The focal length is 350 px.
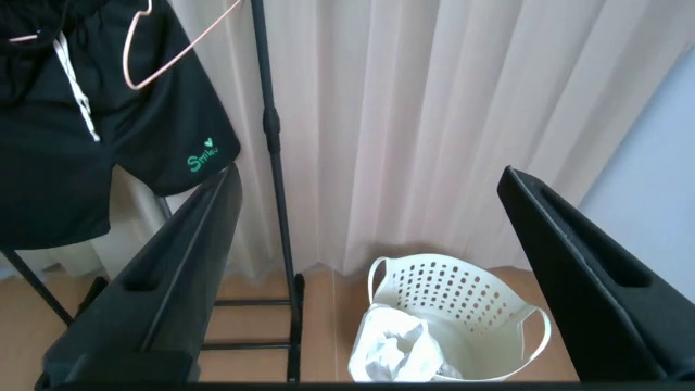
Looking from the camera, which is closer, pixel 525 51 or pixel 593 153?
pixel 525 51

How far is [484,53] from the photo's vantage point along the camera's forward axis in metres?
0.84

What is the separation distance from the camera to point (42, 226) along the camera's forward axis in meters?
0.69

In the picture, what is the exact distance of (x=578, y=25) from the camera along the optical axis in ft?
2.63

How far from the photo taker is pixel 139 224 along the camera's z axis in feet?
3.81

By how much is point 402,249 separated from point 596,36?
83.8cm

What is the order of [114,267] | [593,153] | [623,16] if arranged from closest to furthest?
[623,16] < [593,153] < [114,267]

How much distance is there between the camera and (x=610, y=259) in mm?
105

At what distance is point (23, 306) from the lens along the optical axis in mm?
1262

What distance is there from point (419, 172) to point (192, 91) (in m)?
0.65

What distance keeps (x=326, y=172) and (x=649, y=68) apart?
34.88 inches

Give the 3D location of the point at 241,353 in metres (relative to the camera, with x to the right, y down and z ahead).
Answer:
(-0.344, 0.522, 1.172)

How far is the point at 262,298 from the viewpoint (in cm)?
133.3

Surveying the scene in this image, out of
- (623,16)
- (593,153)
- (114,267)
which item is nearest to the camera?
(623,16)

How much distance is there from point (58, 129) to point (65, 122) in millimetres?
18

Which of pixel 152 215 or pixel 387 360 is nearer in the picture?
pixel 387 360

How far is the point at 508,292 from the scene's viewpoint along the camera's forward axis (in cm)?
102.3

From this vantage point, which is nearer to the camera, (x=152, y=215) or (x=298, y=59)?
(x=298, y=59)

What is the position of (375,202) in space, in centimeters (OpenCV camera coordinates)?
(10.1, 2.1, 119.6)

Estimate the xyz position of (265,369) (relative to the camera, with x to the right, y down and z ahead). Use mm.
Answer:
(-256, 559, 1136)

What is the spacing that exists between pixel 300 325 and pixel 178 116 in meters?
0.79

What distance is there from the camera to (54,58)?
1.901 feet

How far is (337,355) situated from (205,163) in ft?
2.46
